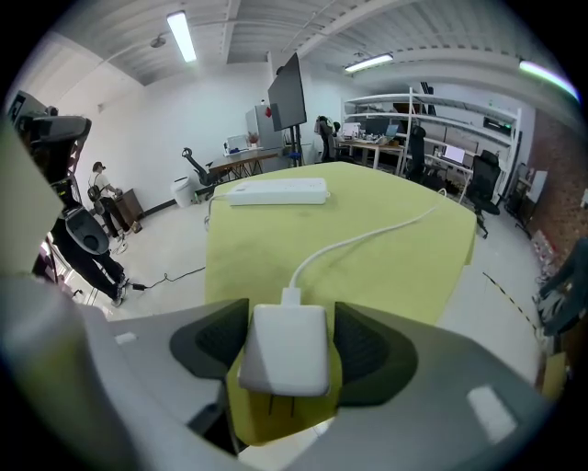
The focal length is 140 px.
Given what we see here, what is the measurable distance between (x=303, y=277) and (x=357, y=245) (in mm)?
84

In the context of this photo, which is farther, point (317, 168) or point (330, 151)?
point (330, 151)

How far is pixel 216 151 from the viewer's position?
2.427 metres

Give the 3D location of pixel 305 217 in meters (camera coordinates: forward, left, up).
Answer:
(0.228, -0.021, 0.026)

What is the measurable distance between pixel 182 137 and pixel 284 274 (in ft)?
11.256

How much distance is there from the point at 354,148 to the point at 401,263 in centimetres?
378.6

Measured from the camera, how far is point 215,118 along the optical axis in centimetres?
205.6

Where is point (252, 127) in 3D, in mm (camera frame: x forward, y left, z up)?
(2237, 781, 2051)

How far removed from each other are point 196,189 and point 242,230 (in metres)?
3.316

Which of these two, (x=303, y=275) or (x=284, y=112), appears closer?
(x=303, y=275)

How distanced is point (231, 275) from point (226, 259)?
1.11 inches

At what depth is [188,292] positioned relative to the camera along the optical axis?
1.004 meters

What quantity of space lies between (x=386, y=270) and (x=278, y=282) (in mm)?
117

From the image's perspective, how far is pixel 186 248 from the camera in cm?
141.2

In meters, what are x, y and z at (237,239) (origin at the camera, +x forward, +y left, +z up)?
(0.196, 0.081, -0.009)

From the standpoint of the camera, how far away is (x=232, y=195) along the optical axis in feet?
0.920

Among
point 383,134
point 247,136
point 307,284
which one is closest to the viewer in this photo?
point 307,284

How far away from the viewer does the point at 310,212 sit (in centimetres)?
24.0

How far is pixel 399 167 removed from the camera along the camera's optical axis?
228.0 cm

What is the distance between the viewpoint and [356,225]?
199 millimetres

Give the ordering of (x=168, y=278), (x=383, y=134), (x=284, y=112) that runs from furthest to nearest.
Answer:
(x=383, y=134)
(x=284, y=112)
(x=168, y=278)

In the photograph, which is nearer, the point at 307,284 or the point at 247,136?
the point at 307,284

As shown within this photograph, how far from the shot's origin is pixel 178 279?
109.4cm
